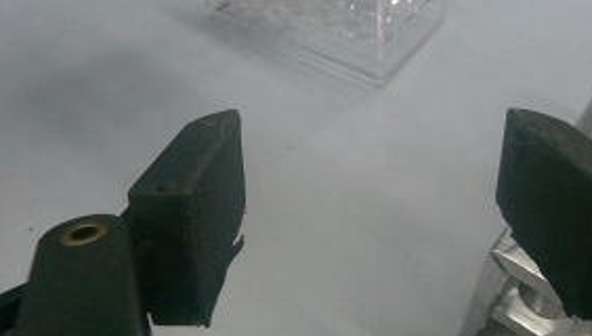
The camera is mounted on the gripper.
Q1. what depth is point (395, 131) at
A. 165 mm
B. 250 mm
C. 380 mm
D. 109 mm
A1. B

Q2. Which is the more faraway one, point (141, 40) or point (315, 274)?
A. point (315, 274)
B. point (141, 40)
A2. B

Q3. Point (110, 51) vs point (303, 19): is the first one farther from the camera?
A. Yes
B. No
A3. A

